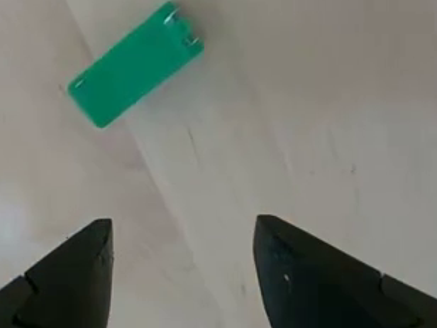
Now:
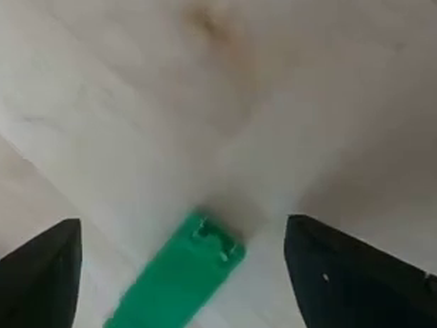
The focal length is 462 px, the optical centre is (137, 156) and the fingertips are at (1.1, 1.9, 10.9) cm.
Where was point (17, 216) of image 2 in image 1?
out of view
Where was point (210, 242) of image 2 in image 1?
[179, 25]
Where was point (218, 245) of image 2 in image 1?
[184, 30]
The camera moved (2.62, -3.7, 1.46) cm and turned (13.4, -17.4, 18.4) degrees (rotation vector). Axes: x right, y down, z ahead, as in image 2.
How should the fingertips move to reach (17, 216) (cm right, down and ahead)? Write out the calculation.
Match in image 1: out of view, so can't triangulate
Depth ≈ 17.0 cm
Right of the camera = (x - centre x) * depth / focal length = (17 - 137) * 17.0 / 462 = -4.4 cm
Down from the camera = (y - centre y) * depth / focal length = (216 - 156) * 17.0 / 462 = 2.2 cm
Offset = (right, down, depth) - fingertips = (-4.4, 2.2, 17.0) - (1.1, 1.9, 10.9) = (-5.5, 0.3, 6.1) cm
Between the fingers? no
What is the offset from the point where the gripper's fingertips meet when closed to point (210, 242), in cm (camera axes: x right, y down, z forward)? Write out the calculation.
Match in image 1: (179, 25)
Lens distortion: small
Corrected for the turn = (179, 25) rotated by (-13.4, 17.4, -18.4) degrees = (294, 101)
Parallax in y = 101 - 242 = -141 px
Pixels from centre = 101 - 156 = -55 px
Depth = (focal length * move down - pixels from centre * move ahead) / parallax = (462 * (-3.7) - (-55) * 1.46) / (-141) = (-1709.4 - (-80.3)) / (-141) = -1629.1 / (-141) = 11.6 cm
Right of the camera = (x - centre x) * depth / focal length = (210 - 137) * 11.6 / 462 = 1.8 cm
Down from the camera = (y - centre y) * depth / focal length = (242 - 156) * 11.6 / 462 = 2.2 cm
Offset = (right, down, depth) - fingertips = (1.8, 2.2, 11.6) - (1.1, 1.9, 10.9) = (0.7, 0.3, 0.7) cm
Between the fingers? maybe
